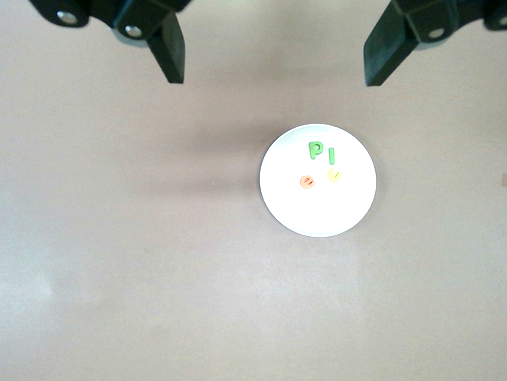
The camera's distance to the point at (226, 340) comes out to 517 millimetres.
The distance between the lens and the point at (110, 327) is 530 millimetres.
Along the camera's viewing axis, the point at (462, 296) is 509 millimetres out.
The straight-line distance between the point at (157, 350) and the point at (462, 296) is 525 millimetres.
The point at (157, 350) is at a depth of 520 millimetres.
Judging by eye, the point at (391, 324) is 508 millimetres from the camera.
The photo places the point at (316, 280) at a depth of 526 millimetres.
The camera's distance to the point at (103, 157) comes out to 583 millimetres.
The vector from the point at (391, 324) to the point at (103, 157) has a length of 596 millimetres.
